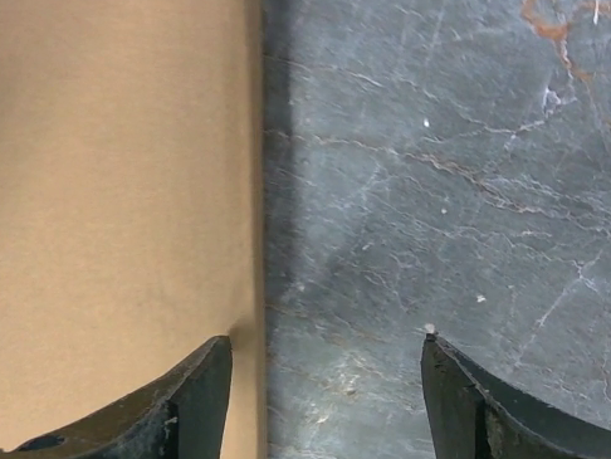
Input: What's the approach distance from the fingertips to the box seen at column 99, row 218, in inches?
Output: 1.1 inches
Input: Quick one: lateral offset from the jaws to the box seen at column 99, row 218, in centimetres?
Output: Left 6.7 centimetres
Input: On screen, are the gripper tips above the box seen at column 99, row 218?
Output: No
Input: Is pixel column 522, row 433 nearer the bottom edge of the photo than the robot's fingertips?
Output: Yes
